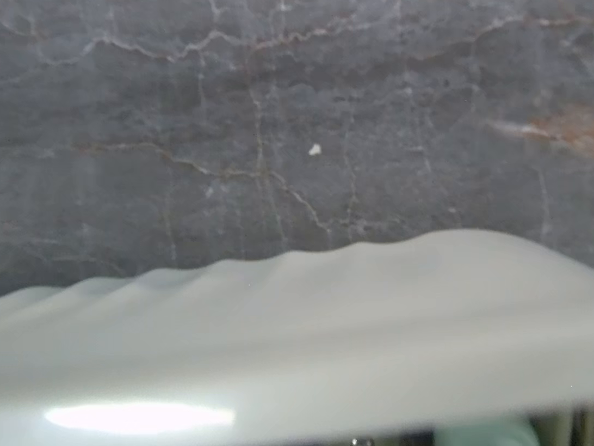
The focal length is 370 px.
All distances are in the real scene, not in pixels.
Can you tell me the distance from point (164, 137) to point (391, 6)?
6.2 cm

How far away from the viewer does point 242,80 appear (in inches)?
3.49

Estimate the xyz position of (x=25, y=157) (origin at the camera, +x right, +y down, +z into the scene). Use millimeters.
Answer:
(-66, -16, 103)

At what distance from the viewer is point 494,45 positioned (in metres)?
0.076

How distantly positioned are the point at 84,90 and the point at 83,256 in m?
0.040

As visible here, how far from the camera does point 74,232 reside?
105 millimetres

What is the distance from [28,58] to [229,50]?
0.049 metres

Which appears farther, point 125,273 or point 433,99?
point 125,273

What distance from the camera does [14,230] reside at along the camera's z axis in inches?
4.25

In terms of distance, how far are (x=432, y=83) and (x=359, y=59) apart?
0.72 inches

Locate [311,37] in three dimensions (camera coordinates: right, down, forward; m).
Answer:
(0.004, -0.041, 0.083)

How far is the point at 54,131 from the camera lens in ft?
0.327

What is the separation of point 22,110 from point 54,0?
2.6cm

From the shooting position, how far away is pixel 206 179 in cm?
9.6

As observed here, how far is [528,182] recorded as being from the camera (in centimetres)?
8.2

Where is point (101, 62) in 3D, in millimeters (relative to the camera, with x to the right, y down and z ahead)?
(-46, -36, 94)

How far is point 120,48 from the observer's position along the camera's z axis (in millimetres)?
92

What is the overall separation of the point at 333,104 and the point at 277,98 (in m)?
0.014

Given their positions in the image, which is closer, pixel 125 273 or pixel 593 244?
pixel 593 244

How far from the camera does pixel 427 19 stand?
0.255ft
